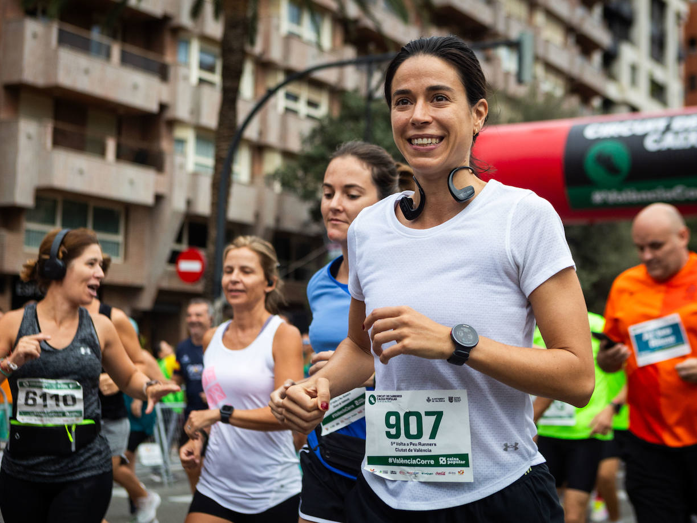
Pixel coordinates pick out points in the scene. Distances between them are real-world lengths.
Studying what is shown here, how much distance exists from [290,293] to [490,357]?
29568 millimetres

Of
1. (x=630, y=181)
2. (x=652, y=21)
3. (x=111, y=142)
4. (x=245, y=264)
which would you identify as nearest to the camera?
(x=245, y=264)

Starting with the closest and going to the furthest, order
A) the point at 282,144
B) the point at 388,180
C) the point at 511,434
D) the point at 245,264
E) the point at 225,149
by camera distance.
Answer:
the point at 511,434 < the point at 388,180 < the point at 245,264 < the point at 225,149 < the point at 282,144

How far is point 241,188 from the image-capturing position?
96.1 feet

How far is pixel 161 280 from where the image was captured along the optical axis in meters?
26.8

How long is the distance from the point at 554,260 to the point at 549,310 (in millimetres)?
125

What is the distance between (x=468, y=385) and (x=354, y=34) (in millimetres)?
33944

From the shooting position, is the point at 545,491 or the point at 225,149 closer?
the point at 545,491

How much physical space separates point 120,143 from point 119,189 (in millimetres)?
1651

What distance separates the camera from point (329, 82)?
3313 centimetres

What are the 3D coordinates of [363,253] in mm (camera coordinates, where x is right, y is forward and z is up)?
(43, 2521, 22)

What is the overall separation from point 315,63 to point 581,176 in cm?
2294

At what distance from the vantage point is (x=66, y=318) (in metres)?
4.33

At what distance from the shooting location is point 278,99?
31.5 metres

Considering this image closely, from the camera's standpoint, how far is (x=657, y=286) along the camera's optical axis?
17.7 ft

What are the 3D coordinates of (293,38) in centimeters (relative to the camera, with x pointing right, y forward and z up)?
(-199, 3154, 808)

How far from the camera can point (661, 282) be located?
5.39 m

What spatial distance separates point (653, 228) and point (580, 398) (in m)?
3.45

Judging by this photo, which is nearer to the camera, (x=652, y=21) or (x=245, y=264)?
(x=245, y=264)

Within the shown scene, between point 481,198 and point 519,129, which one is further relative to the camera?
point 519,129

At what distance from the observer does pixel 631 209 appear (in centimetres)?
1090

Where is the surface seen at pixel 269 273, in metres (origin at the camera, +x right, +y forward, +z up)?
(-0.46, 5.11, -0.07)

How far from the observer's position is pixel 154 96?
26.2 meters
